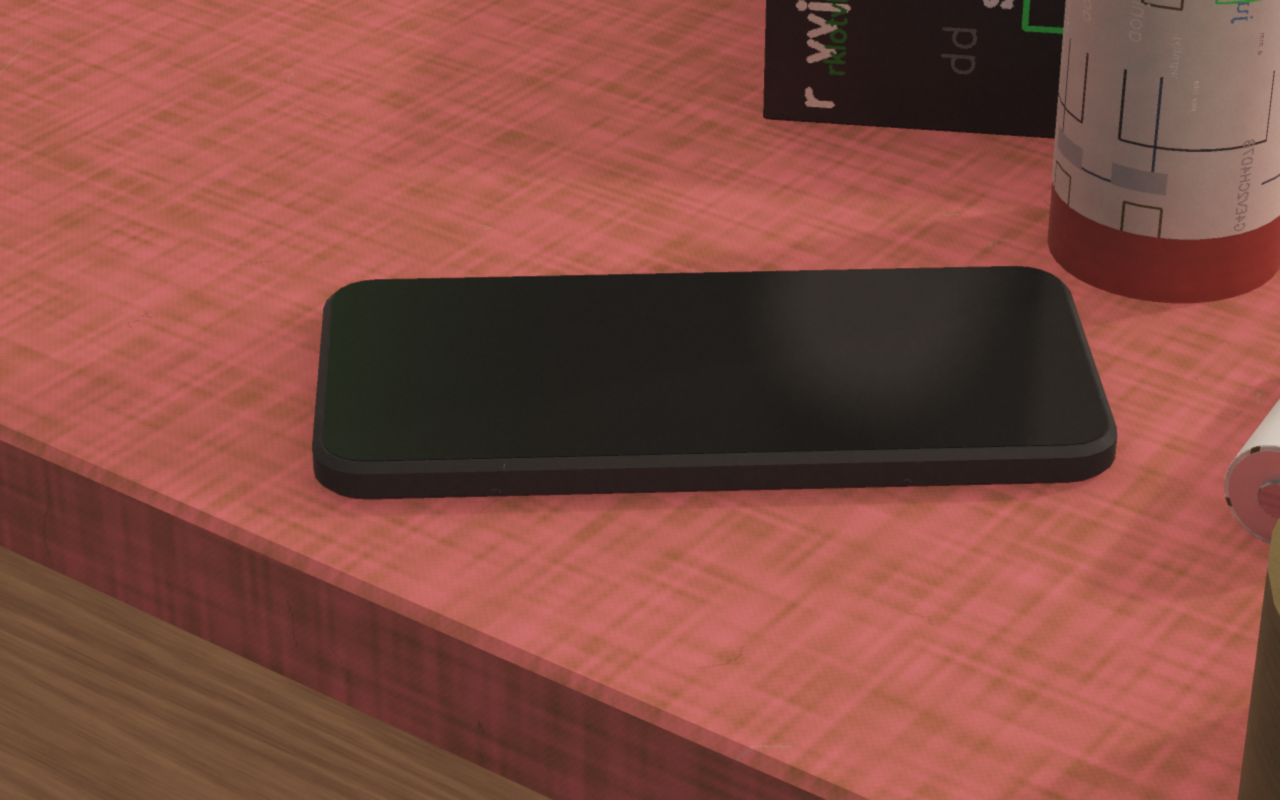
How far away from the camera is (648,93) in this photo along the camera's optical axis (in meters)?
0.725

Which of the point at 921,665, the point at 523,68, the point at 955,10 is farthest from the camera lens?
the point at 523,68

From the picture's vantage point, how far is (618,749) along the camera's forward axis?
0.528 metres

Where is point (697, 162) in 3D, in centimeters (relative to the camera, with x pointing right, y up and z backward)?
(1.3, 5.3, -69.5)

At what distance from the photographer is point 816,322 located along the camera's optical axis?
616 millimetres

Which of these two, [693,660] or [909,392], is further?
[909,392]

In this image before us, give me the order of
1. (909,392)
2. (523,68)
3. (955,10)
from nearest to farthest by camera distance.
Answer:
(909,392) < (955,10) < (523,68)

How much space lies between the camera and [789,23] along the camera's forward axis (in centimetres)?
69.9

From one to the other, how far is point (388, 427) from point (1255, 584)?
6.37 inches

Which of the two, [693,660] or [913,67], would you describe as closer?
[693,660]

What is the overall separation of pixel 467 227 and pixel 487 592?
13.8cm

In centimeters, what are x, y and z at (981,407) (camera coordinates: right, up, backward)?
(6.5, -0.1, -58.8)

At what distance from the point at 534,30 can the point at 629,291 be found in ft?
0.483

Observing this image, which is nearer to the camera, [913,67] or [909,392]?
[909,392]

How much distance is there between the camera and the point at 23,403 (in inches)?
23.82

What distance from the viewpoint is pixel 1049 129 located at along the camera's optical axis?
2.307ft

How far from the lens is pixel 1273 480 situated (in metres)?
0.556

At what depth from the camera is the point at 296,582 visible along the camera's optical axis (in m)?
0.561

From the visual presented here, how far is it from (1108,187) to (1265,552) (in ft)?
0.335

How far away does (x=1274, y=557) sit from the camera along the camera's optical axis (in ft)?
1.555

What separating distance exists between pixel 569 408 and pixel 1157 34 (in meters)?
0.138

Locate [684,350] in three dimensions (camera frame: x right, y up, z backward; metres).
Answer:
(0.009, 0.010, -0.607)

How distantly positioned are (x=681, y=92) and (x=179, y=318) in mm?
149
